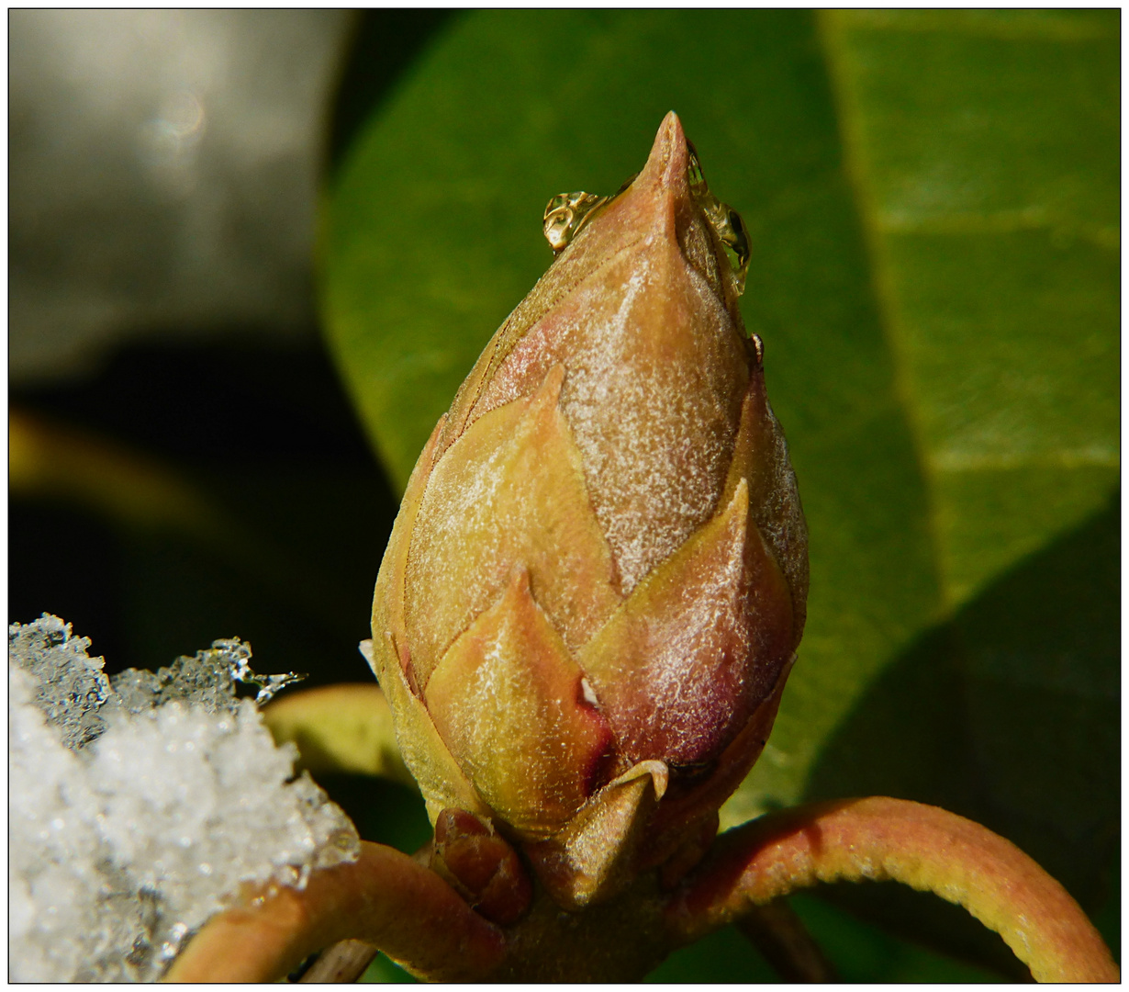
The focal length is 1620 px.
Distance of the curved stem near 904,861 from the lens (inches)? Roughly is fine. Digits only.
2
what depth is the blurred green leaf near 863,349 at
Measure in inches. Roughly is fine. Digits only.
3
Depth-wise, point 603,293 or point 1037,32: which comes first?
point 603,293
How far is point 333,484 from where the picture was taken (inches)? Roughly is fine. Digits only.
5
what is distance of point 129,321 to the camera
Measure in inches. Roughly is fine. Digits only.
5
